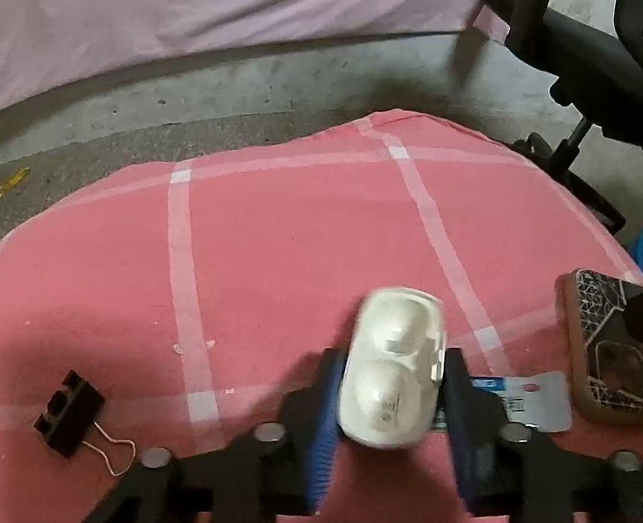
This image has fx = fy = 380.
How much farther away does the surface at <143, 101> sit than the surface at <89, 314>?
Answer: 72.4 cm
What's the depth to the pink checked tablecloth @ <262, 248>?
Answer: 14.1 cm
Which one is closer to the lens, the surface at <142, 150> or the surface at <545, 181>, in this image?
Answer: The surface at <545, 181>
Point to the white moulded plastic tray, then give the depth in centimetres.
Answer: <391, 369>, 10.8 cm
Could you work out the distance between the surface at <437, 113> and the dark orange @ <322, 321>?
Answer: Dark orange not visible
